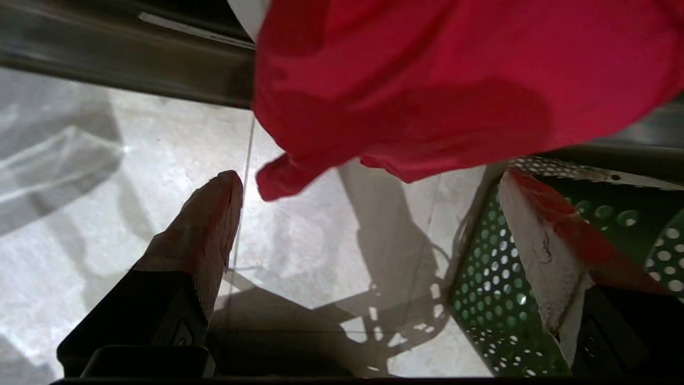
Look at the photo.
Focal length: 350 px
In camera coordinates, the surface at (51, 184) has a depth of 48.1cm.
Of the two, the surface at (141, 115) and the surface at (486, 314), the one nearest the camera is the surface at (141, 115).
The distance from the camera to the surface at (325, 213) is 58.3cm.
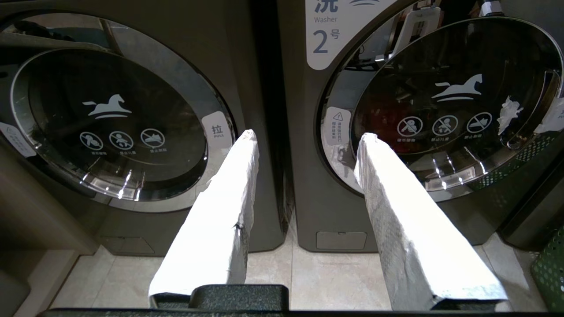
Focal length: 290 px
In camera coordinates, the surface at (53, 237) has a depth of 105.0cm.
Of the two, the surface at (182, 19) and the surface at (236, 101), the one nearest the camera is the surface at (182, 19).
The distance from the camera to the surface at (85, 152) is 73.1cm.
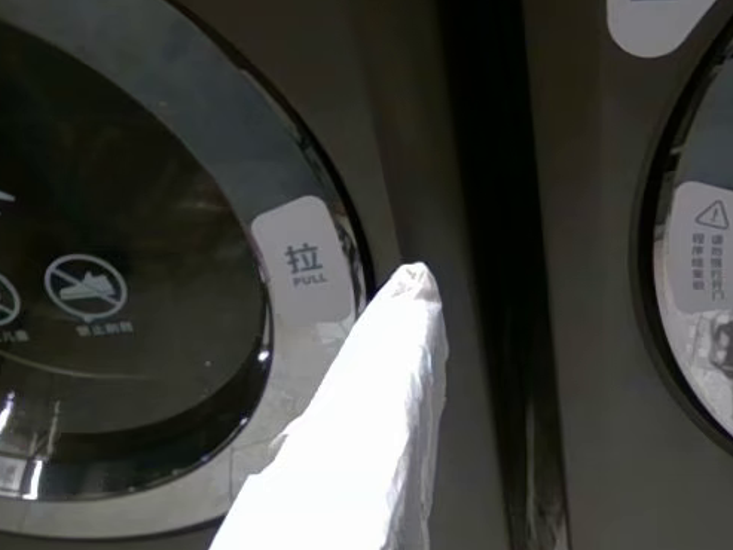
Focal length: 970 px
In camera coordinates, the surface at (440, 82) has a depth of 62.4cm.
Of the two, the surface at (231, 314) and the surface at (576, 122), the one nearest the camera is the surface at (576, 122).
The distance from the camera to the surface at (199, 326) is 74.7cm.
